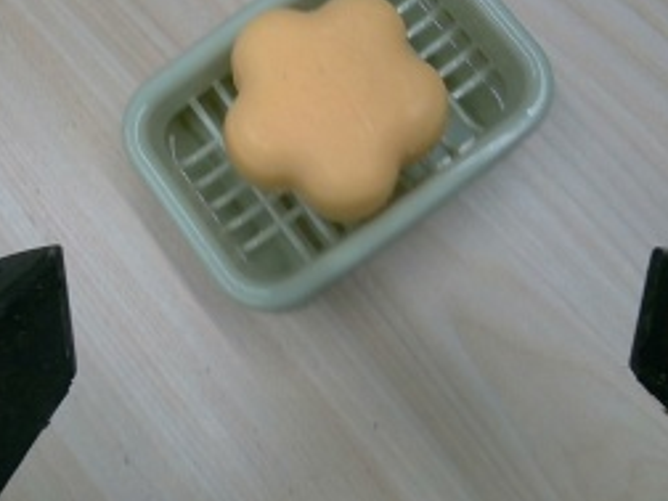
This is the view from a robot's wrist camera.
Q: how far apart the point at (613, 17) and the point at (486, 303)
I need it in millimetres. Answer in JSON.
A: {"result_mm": 114}
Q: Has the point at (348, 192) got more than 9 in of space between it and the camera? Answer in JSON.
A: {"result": false}
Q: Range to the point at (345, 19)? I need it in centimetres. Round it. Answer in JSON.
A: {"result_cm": 16}
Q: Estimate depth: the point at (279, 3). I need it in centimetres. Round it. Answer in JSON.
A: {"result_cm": 18}
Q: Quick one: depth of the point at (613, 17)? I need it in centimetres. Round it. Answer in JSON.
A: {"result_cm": 21}
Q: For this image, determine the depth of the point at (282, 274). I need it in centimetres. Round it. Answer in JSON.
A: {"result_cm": 19}
